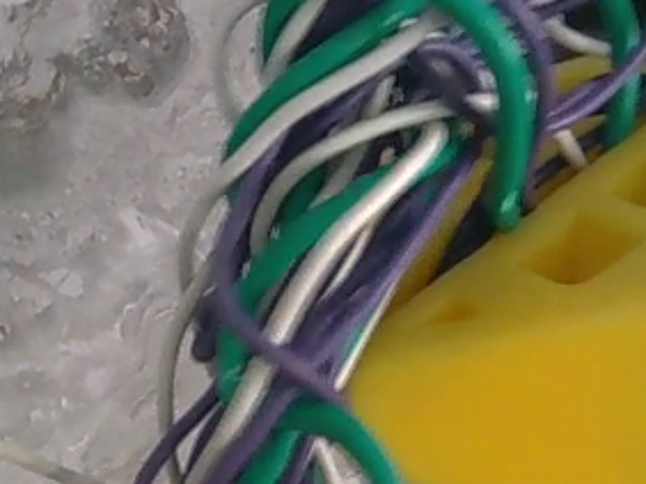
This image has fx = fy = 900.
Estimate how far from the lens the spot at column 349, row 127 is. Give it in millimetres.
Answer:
Measured from the camera, the spot at column 349, row 127 is 85 millimetres away.
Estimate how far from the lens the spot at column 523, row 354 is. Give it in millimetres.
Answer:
Measured from the camera, the spot at column 523, row 354 is 94 millimetres away.
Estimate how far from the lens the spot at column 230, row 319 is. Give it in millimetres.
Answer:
Measured from the camera, the spot at column 230, row 319 is 82 millimetres away.
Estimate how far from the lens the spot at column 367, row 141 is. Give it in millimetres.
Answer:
Measured from the camera, the spot at column 367, row 141 is 86 millimetres away.
